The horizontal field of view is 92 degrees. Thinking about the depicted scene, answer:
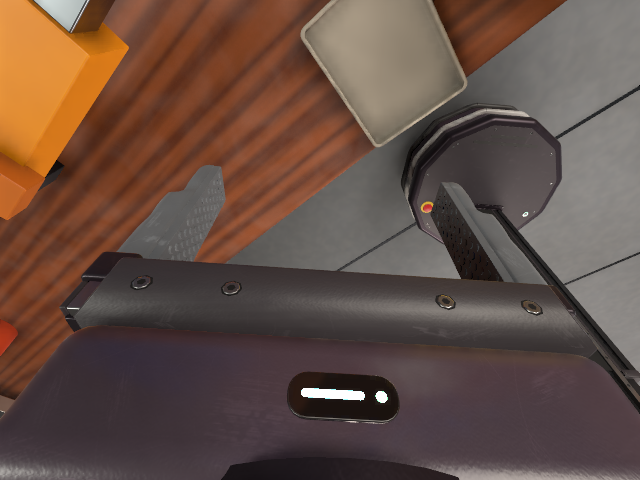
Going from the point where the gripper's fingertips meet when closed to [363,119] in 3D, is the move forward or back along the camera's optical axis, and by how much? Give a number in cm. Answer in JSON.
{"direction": "forward", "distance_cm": 27.6}

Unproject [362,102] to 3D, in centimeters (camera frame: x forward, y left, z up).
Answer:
(42.5, -5.9, 19.0)

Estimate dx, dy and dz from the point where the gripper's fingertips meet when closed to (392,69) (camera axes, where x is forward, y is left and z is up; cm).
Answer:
(23.9, -8.9, 19.6)

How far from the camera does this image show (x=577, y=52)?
1.07m

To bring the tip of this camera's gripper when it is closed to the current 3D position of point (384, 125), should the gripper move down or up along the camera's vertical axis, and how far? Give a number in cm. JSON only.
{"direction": "up", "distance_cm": 13.9}

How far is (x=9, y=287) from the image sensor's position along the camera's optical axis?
674mm

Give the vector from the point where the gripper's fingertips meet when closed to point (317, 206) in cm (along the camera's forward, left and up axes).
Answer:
(130.1, 1.7, 13.3)

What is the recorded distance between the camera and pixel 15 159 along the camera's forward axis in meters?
0.33

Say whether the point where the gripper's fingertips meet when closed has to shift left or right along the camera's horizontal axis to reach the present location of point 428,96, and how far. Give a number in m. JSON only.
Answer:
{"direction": "right", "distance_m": 0.142}

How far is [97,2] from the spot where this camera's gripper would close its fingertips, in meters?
0.28

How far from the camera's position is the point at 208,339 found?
6.0cm

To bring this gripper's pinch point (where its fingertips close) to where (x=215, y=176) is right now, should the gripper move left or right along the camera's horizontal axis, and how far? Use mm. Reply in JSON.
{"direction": "left", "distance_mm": 55}

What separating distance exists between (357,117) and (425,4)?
0.467 feet

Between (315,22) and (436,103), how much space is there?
185 mm

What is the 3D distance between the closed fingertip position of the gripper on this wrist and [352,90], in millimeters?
312

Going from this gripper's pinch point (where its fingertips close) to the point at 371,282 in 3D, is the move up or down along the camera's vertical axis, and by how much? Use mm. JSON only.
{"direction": "down", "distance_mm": 36}

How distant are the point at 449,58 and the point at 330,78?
0.498 feet

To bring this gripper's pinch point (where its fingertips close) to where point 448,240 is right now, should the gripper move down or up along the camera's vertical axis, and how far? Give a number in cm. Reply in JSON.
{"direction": "down", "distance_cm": 2.6}

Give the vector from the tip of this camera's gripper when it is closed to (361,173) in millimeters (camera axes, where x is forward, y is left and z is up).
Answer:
(1194, -177, 267)

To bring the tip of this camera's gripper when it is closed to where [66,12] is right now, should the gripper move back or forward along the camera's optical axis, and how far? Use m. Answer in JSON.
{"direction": "forward", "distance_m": 0.095}
